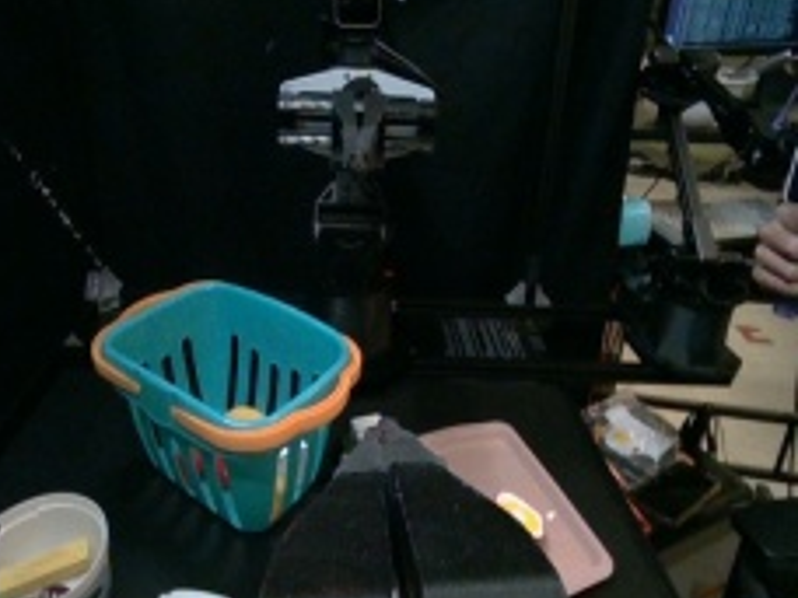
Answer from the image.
### Do you know how wide the teal basket @ x=232, y=393 is? Don't use digits.
twenty-five centimetres

